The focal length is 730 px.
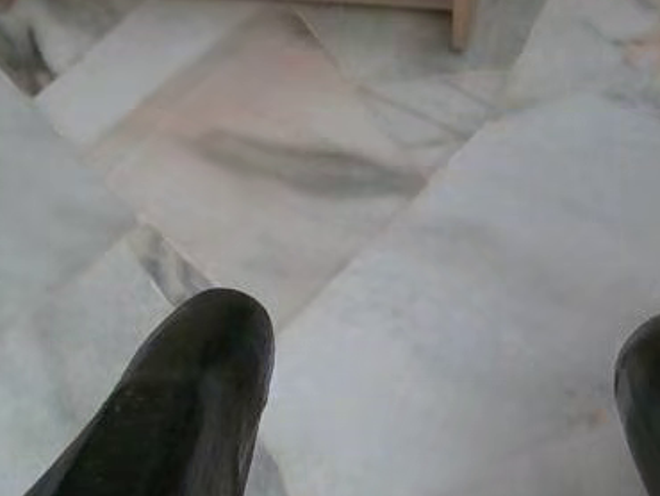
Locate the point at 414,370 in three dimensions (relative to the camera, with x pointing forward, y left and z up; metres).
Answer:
(0.644, -0.076, -0.111)

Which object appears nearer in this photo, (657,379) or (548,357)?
(657,379)

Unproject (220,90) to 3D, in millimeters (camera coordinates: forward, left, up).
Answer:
(850, 121, 175)

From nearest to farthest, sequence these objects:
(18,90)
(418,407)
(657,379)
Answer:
(657,379), (418,407), (18,90)

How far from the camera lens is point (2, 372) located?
0.708 meters

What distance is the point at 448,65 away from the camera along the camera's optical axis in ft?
2.718

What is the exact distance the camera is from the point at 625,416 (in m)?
0.098

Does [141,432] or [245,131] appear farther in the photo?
[245,131]

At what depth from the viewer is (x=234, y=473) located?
8.5 cm

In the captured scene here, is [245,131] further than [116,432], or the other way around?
[245,131]

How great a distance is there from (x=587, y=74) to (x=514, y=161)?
0.147 metres

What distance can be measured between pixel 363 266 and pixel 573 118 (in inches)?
11.14

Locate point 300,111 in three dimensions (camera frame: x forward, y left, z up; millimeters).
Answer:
(820, 31, 147)

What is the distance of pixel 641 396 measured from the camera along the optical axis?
91 mm

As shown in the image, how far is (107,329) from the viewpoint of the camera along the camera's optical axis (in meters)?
0.712

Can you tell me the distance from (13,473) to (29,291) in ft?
0.603

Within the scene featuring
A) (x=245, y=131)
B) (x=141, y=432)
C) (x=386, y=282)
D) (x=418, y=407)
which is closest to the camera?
(x=141, y=432)

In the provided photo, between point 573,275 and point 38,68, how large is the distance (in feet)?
2.155

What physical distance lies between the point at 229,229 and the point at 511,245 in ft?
0.925

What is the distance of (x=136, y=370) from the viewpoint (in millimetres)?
81

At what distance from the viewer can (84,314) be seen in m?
0.725

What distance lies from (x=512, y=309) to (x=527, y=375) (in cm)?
6.6

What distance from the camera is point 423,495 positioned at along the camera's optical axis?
1.922ft
